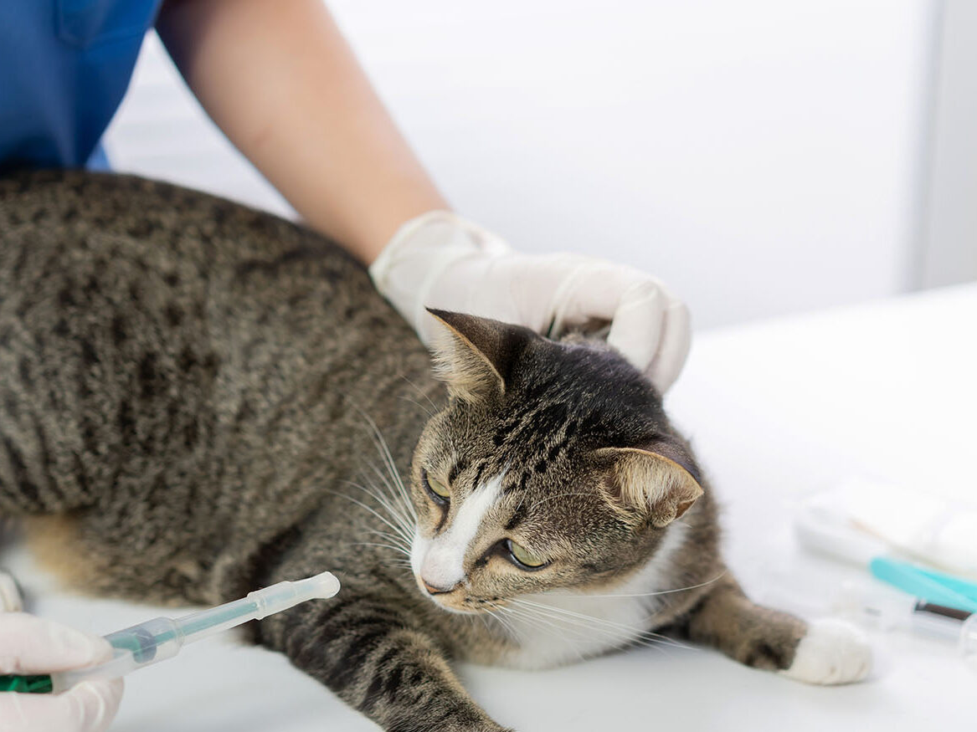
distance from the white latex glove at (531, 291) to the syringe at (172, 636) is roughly twenty-one centimetres
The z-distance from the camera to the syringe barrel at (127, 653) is forty-nine centimetres.
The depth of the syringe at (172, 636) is fifty centimetres.
